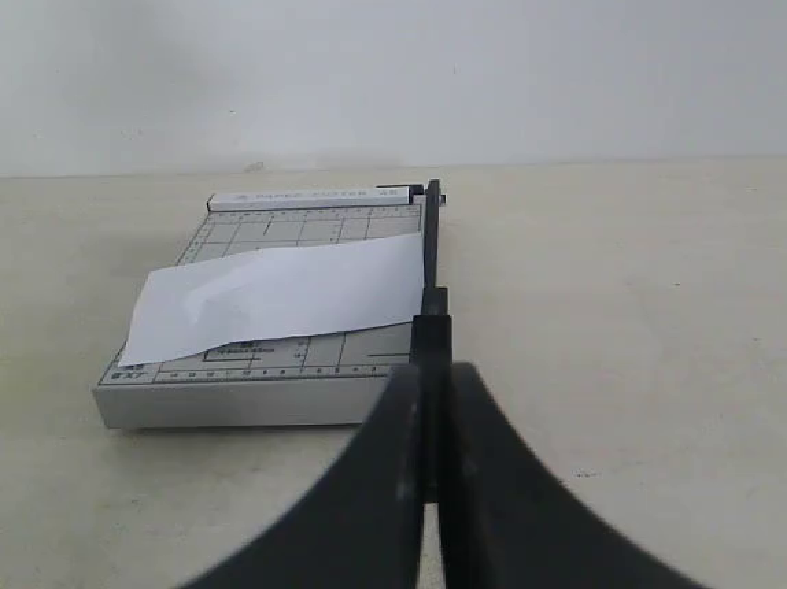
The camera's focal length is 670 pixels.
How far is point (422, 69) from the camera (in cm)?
64.3
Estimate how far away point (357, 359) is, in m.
0.380
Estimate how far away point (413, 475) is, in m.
0.084
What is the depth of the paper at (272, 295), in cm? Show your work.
Physical span: about 18.3 cm
Edge pixels: (132, 318), (421, 272)
Span in the image = sqrt((421 - 132)^2 + (318 - 272)^2) = 293 px
Distance = focal length * physical span / span in the image = 670 * 18.3 / 293 = 41.8 cm
